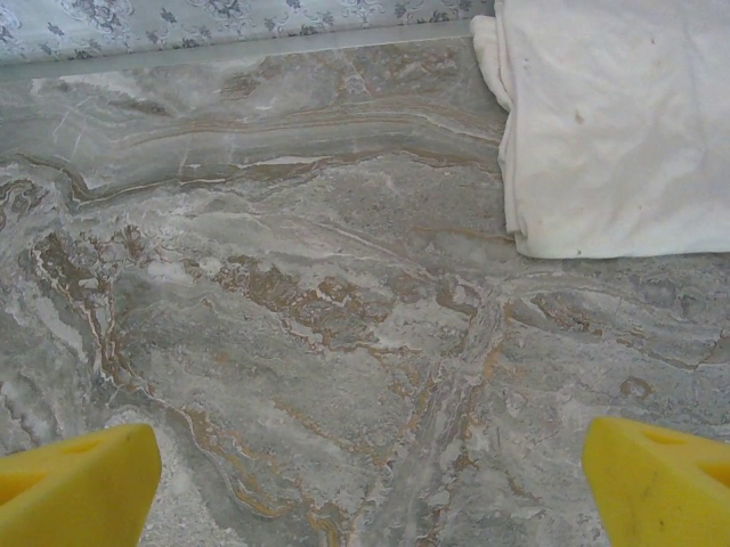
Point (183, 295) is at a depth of 29.9cm.
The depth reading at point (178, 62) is 38.9cm.
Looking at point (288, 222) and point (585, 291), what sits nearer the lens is point (585, 291).
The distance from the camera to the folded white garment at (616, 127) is 27.6cm.
